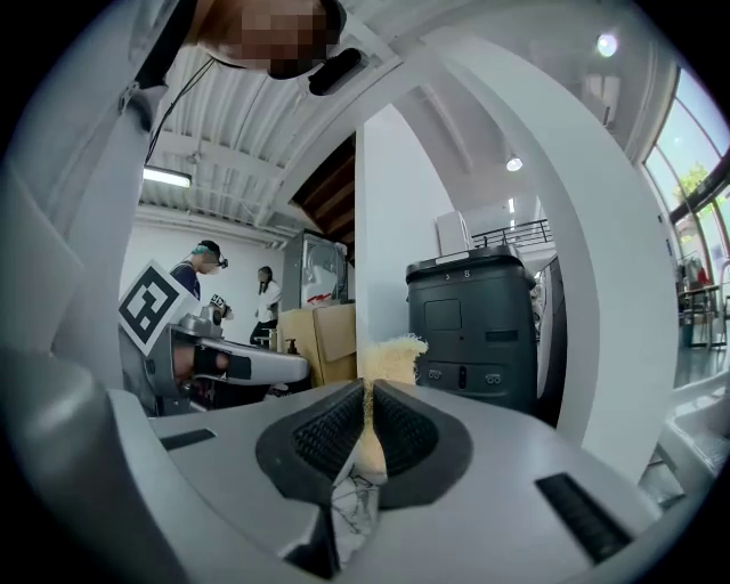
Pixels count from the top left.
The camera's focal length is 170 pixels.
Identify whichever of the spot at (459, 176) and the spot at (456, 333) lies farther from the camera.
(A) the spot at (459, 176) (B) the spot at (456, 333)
A
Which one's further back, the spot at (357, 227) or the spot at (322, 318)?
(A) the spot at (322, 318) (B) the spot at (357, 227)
B
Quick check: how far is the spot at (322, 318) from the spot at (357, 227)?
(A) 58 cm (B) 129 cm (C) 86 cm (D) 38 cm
A
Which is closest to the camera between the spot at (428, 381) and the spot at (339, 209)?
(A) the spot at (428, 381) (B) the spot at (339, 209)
A
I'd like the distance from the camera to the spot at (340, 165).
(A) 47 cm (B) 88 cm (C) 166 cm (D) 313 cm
C
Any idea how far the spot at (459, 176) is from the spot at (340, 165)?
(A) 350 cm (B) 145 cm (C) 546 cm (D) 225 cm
A
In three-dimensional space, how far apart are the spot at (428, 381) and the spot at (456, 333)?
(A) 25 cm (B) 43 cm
A
